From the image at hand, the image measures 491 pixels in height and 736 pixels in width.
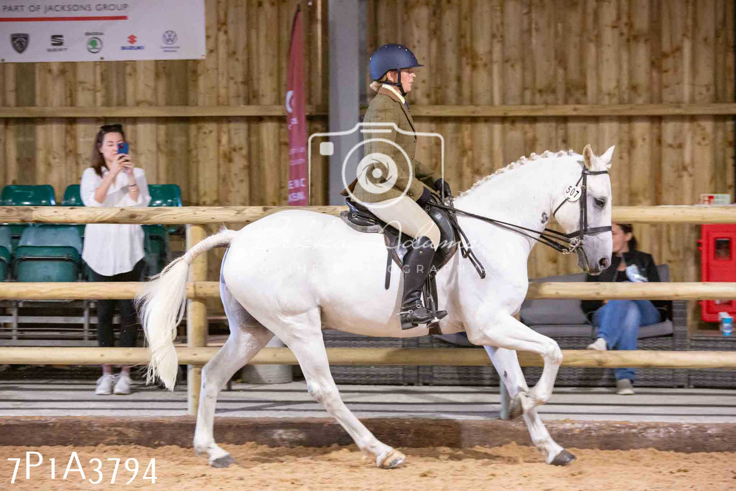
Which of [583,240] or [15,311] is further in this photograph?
[15,311]

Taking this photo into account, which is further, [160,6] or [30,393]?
[160,6]

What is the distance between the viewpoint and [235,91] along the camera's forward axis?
757 inches

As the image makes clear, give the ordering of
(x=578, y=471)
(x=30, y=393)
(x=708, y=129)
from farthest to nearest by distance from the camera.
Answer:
(x=708, y=129) > (x=30, y=393) > (x=578, y=471)

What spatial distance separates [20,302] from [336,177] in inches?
202

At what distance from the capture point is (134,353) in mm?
9719

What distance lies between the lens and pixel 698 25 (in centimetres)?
1867

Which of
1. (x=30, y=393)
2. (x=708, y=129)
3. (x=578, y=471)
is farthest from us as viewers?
(x=708, y=129)

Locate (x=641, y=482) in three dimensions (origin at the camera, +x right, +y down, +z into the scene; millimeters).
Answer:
(1391, 1204, 8023)

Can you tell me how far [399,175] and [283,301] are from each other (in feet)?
3.02

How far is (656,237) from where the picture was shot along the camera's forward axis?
18.8 meters

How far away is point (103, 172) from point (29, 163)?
7.31 metres

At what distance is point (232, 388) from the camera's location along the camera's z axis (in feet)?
41.0

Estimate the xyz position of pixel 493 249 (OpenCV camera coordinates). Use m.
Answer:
(0.69, 0.02, 8.62)

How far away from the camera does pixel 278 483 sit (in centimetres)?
805

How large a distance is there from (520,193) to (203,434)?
2.25m

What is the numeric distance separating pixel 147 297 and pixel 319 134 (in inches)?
406

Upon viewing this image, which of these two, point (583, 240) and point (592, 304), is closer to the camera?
point (583, 240)

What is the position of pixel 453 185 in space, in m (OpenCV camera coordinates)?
(1.04, -0.73, 19.20)

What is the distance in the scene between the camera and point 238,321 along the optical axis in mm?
8969

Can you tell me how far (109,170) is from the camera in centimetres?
1222

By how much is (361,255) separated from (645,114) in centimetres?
1075

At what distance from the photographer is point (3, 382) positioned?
13.1 metres
